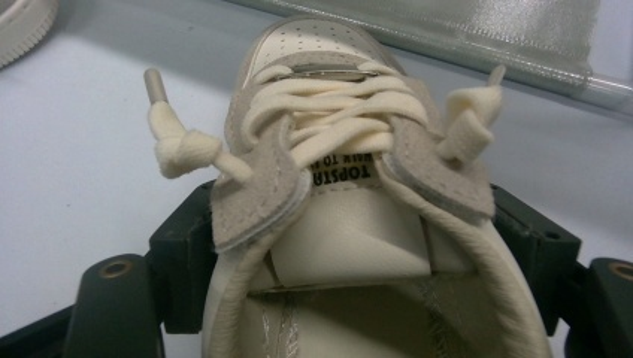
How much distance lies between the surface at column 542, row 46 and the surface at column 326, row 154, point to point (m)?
Just about 0.158 m.
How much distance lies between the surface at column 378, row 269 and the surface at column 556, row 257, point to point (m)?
Just about 0.037 m.
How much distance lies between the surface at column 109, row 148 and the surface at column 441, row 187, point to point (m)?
Just about 0.145 m.
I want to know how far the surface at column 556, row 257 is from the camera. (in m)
The depth is 0.065 m.
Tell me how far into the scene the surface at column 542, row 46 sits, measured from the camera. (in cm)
Depth: 15.9 cm.
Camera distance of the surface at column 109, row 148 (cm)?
It's roughly 14.5 cm from the lens.
